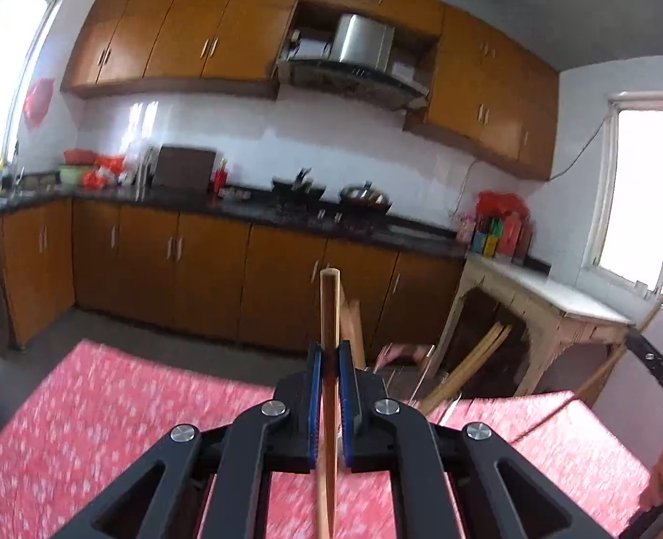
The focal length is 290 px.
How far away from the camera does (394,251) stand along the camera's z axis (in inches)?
58.67

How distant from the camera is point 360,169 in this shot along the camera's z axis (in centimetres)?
189.4

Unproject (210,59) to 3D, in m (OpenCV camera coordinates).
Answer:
(-0.676, -1.185, 1.239)

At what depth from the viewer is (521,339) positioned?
1.319m

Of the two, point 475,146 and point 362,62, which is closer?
point 362,62

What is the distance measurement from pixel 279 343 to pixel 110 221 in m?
1.172

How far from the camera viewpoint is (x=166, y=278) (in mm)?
1383

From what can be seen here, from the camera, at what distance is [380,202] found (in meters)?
1.604

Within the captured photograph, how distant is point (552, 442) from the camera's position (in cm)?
40.4

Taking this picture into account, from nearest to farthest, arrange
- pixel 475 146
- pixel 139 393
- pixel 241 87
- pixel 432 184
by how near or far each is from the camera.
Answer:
pixel 139 393, pixel 241 87, pixel 475 146, pixel 432 184

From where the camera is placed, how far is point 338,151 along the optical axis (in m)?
1.845

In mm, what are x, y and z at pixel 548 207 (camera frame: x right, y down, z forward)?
(1601, -468, 1716)

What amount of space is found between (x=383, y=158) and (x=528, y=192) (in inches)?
48.96

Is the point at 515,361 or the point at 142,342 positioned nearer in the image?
the point at 515,361

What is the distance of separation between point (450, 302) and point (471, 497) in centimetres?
172.1

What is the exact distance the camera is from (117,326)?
4.528ft

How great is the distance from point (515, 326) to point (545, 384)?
42.0cm
